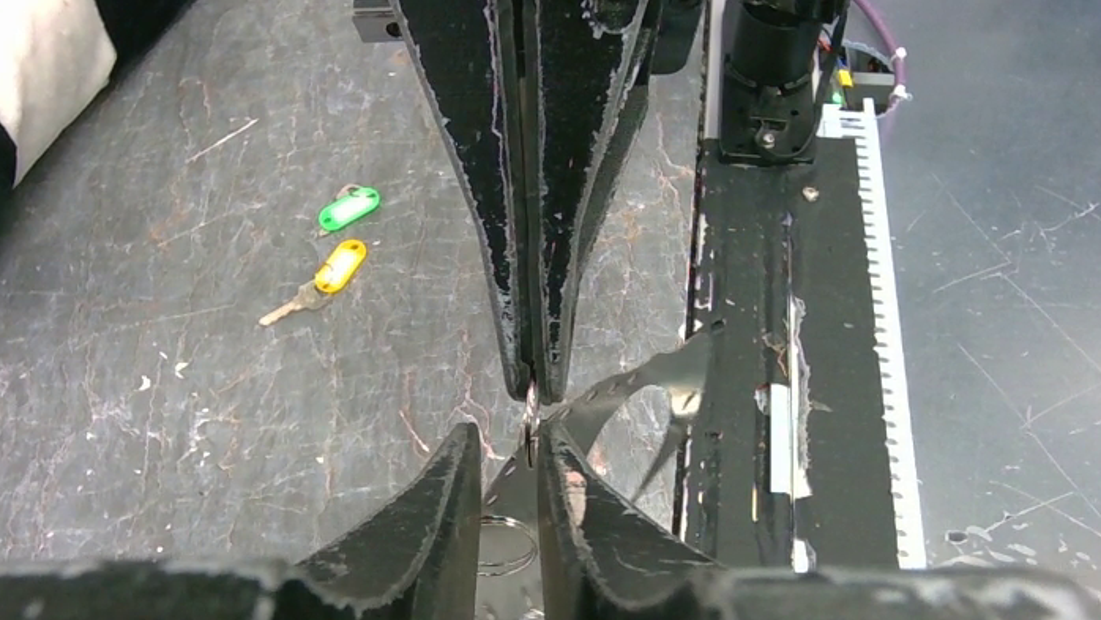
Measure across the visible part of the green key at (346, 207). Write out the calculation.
True size ≈ 4.9 cm
Endpoints: (319, 223), (375, 191)
Size in pixels = √((375 - 319)² + (223 - 191)²) = 64 px
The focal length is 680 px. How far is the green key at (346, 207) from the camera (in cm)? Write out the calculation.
Depth = focal length × true size / size in pixels = 680 × 4.9 / 64 = 52.1 cm
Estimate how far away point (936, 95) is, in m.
0.529
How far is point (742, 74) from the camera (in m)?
0.529
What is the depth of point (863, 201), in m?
0.480
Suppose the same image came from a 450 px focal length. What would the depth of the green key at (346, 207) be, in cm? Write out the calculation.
Depth = focal length × true size / size in pixels = 450 × 4.9 / 64 = 34.5 cm
